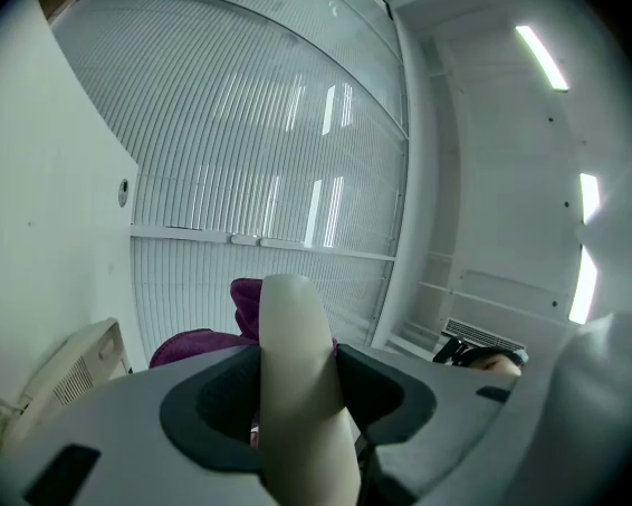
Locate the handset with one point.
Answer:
[291,324]

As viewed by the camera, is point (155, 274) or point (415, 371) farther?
point (155, 274)

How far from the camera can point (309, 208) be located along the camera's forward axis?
75.6 centimetres

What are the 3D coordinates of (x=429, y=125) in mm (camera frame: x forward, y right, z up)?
(1739, 1515, 1687)

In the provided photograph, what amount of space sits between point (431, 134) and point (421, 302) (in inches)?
88.74

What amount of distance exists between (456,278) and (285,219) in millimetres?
2173

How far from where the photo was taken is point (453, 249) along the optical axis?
1820mm

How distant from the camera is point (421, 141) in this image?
1.536 metres

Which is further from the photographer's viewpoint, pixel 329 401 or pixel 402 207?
pixel 402 207

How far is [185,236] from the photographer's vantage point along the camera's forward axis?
1.427 feet

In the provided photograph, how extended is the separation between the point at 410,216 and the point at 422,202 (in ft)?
1.335

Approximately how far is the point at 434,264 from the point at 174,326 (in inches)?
100.75

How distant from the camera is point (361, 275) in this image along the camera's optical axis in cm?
114.3

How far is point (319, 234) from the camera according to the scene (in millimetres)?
821

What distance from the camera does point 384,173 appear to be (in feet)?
3.841

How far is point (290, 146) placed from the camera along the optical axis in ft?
2.100

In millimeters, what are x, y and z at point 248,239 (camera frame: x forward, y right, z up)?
(572, -240, 50)

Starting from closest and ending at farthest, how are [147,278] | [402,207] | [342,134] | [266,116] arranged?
1. [147,278]
2. [266,116]
3. [342,134]
4. [402,207]
